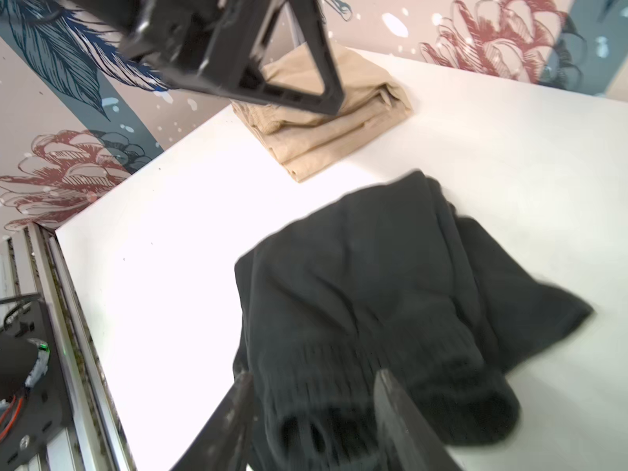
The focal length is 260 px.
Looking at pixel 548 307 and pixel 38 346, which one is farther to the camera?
pixel 38 346

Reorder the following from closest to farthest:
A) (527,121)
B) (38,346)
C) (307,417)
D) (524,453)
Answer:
(307,417), (524,453), (38,346), (527,121)

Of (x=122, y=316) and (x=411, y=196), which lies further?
(x=122, y=316)

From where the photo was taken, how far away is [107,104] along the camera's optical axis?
51.0 centimetres

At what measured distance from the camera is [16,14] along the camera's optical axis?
39.1 centimetres

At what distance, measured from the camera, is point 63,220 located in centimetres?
54.8

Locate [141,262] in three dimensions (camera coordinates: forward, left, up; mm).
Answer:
(398, 259, -37)

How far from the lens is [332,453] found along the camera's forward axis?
171 mm

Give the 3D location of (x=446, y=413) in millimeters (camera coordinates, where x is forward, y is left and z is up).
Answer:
(179, -89, -112)

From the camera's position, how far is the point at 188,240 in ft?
1.318

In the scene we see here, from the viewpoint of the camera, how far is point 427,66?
1.682 feet

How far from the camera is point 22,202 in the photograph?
1.613 ft

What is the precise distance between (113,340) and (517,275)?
0.463 metres

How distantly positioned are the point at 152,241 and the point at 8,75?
33.1cm

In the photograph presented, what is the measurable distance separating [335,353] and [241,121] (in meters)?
0.495

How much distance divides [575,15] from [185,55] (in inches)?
21.03

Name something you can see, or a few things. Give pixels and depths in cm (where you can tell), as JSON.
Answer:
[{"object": "gathered waistband", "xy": [324, 375], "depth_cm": 18.0}, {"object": "beige shorts", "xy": [327, 123]}]

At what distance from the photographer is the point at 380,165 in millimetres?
399
